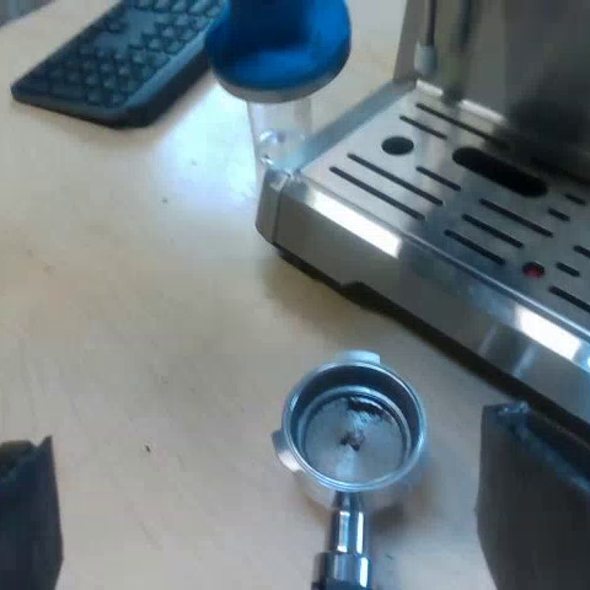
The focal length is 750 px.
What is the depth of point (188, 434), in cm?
39.0
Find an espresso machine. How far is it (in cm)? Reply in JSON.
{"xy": [470, 193], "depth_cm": 40.9}
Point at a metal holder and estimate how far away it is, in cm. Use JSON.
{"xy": [353, 436], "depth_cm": 33.0}
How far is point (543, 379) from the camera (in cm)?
35.6
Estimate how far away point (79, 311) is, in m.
0.45
